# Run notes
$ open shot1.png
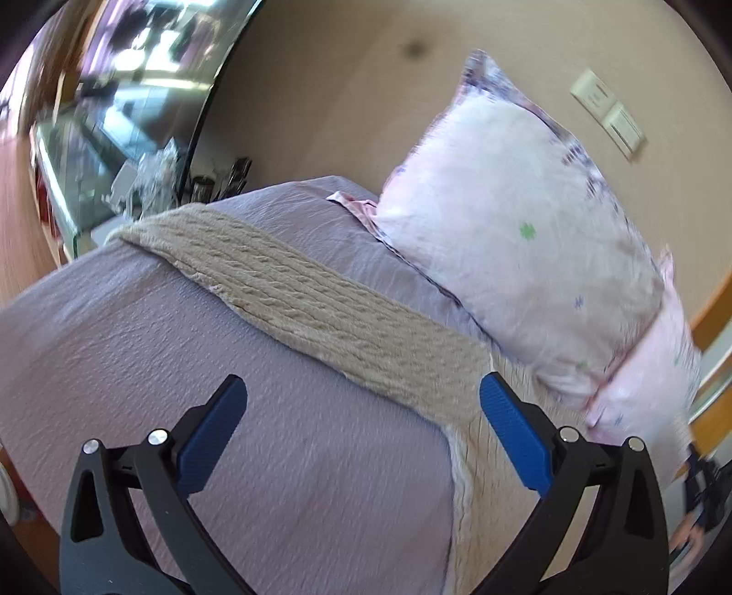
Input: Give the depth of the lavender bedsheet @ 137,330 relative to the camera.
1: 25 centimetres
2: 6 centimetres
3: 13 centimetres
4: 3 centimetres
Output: 3
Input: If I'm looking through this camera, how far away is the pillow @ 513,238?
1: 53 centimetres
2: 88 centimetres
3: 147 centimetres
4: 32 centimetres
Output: 4
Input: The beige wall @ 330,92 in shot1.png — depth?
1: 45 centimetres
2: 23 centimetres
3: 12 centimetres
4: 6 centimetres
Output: 1
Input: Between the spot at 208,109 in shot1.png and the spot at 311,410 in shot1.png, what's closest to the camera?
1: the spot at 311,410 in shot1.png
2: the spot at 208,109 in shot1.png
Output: 1
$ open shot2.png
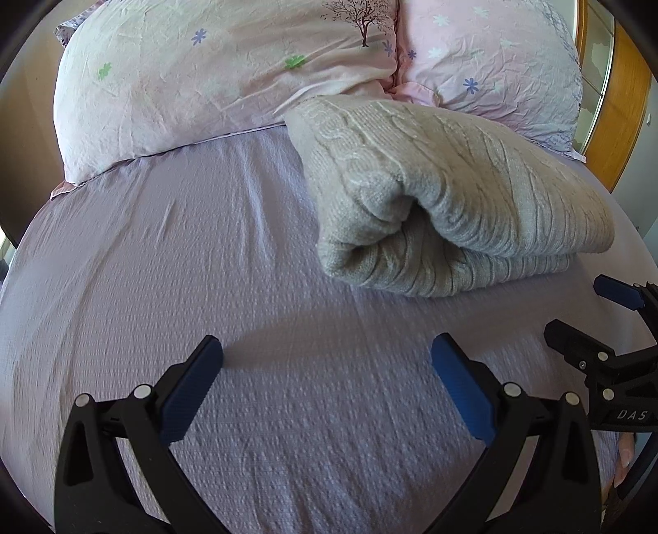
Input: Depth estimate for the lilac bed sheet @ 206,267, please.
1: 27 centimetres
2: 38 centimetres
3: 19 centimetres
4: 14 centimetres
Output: 4
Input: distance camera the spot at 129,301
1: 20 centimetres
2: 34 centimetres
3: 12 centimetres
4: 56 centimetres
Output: 3
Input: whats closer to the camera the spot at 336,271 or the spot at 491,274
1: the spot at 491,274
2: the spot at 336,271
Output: 2
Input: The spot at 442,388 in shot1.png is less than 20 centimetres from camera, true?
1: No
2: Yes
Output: 1
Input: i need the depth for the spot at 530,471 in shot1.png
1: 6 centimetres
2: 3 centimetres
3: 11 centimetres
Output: 1
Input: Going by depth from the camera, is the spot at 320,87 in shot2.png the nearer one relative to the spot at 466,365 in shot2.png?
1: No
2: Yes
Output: 1
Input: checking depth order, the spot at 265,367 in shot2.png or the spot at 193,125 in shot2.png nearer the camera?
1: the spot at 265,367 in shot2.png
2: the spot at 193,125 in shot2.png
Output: 1
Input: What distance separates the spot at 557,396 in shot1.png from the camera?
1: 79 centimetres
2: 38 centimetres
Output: 2
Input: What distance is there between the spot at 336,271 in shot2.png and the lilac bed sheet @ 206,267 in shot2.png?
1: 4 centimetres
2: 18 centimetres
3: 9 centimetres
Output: 3
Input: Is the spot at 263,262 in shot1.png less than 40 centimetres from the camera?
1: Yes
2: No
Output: 1
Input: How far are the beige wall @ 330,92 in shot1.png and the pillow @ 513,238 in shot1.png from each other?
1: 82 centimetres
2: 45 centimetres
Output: 2
